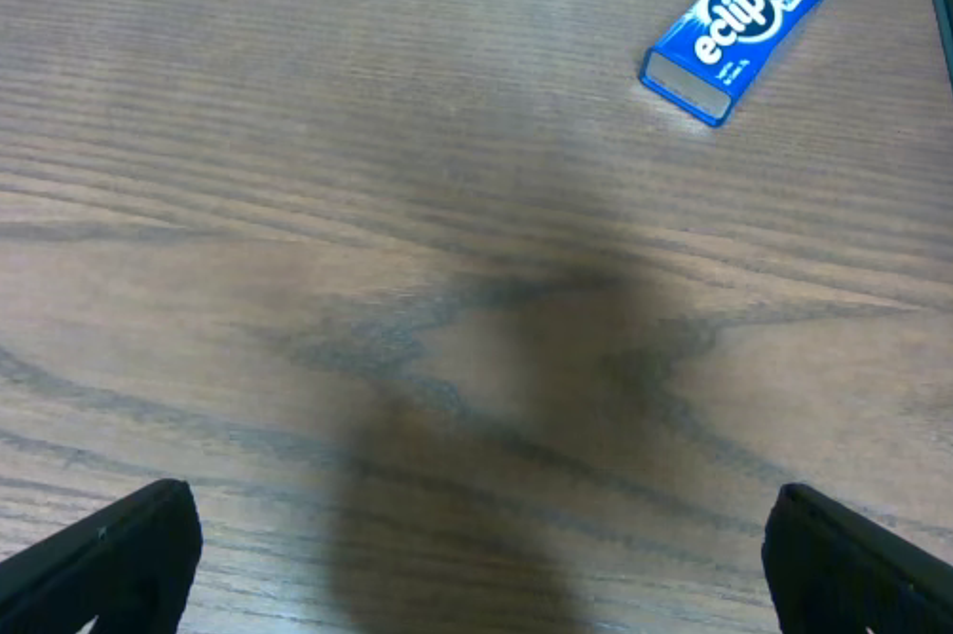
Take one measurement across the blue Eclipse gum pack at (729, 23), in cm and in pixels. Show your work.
Actual span ≈ 3.4 cm
Edges: (701, 1), (769, 55)
Apparent span = √((769 − 701)² + (55 − 1)²) = 87 px
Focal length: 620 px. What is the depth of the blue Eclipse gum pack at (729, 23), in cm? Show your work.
Depth = focal length × actual span / apparent span = 620 × 3.4 / 87 = 24.2 cm
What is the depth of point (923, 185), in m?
0.231
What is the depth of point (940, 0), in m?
0.263
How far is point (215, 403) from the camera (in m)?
0.202
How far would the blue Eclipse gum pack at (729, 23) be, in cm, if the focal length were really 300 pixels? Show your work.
Depth = focal length × actual span / apparent span = 300 × 3.4 / 87 = 11.7 cm
